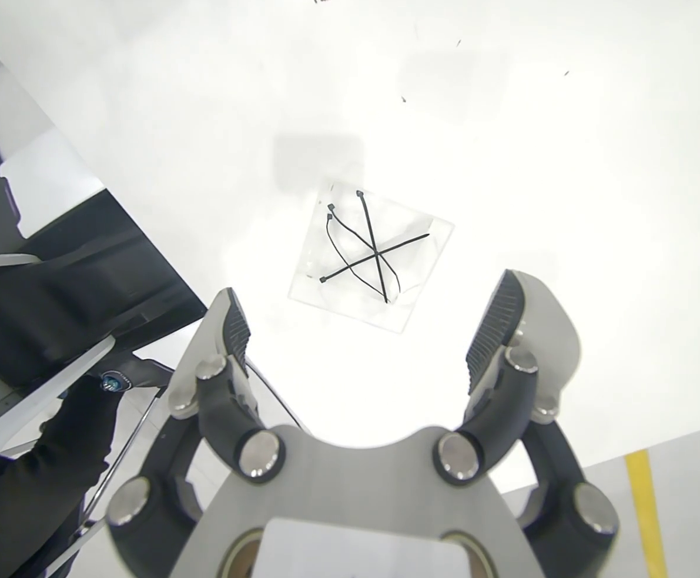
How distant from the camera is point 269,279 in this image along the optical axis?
238 mm

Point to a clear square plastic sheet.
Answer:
(416,273)

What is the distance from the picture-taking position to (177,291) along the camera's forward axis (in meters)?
0.598

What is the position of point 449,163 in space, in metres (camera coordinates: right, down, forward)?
(0.076, -0.096, 0.188)

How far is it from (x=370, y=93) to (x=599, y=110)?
0.532 feet

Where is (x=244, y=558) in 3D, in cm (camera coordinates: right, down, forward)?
(-1.8, 4.7, 5.1)

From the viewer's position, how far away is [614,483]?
4.222 feet

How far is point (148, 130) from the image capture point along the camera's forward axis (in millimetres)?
192

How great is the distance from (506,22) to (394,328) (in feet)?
0.785

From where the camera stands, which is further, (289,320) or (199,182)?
(289,320)

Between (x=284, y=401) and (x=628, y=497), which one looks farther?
(x=628, y=497)

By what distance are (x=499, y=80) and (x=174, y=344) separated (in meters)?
0.760

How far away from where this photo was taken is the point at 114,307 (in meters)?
0.559

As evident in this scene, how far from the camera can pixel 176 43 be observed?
0.168 metres

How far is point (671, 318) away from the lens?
0.749ft

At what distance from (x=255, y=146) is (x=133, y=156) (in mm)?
93

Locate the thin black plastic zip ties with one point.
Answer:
(371, 247)

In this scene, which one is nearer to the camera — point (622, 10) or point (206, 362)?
point (206, 362)

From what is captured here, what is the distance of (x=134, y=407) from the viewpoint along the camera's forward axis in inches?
47.38
